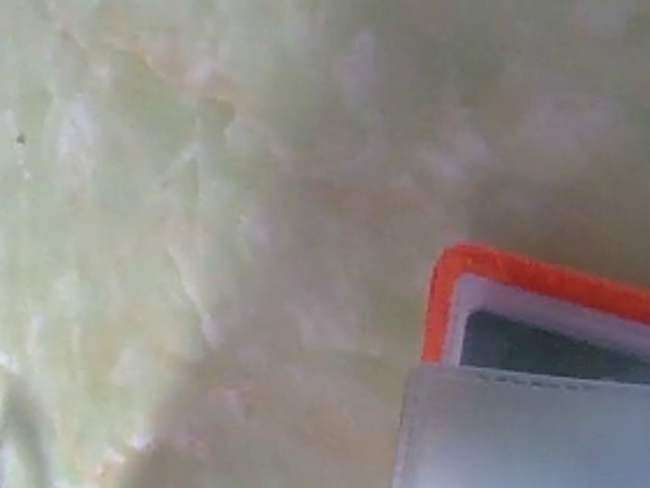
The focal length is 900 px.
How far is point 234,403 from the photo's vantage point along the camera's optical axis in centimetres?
23.2

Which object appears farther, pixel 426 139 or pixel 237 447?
pixel 237 447

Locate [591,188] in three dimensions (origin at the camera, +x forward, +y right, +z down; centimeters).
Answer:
(15.0, 4.4, -0.9)

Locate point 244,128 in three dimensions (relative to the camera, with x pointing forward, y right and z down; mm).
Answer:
(214, -19, -27)

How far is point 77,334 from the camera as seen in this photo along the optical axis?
0.958 feet

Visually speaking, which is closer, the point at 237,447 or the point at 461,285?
the point at 461,285

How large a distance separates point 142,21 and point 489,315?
13.0cm

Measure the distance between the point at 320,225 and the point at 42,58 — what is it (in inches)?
5.28

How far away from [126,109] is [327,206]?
0.084 m

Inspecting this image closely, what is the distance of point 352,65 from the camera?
18.6cm

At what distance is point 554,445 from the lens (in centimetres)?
15.2

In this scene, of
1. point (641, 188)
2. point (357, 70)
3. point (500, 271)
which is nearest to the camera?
point (641, 188)

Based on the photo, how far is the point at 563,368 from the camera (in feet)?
0.495

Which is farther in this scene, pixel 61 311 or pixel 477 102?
pixel 61 311

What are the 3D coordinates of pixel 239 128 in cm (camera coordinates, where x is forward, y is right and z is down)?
(21.6, -2.1, -2.8)

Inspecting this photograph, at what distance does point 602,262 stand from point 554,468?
0.036 metres

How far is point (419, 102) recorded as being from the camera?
0.174 metres

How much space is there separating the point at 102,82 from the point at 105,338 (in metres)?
0.079

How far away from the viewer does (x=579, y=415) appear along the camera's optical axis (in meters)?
0.148

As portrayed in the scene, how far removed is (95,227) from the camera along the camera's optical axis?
273 mm

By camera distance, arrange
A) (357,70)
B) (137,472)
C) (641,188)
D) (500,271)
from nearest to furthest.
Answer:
(641,188), (500,271), (357,70), (137,472)

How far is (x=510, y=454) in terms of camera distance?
16.1cm
